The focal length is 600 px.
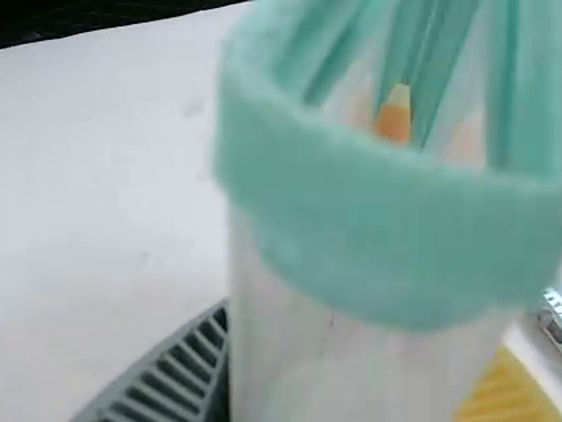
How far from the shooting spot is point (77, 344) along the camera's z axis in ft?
0.855

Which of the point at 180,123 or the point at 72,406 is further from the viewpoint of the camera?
the point at 180,123

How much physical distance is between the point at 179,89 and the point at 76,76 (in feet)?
0.220

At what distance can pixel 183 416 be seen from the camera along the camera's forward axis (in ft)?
0.310

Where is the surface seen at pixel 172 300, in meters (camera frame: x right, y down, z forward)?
(-0.049, 0.040, 0.274)

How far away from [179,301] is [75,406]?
0.060m

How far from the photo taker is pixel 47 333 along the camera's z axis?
0.869 feet

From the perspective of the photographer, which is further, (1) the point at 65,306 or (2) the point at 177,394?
(1) the point at 65,306

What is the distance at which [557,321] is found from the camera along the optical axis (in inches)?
9.80

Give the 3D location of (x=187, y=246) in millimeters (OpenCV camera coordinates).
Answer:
(-46, 18, 295)

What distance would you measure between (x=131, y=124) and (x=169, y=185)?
5.9cm

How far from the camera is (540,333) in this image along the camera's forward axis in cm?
25.9

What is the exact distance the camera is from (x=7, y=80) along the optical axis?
386 millimetres

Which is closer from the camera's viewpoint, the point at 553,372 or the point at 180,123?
the point at 553,372

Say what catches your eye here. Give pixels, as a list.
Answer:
- pouch (410,224)

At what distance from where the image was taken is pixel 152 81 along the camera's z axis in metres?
0.385

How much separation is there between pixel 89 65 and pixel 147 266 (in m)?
0.173

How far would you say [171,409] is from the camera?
95 mm
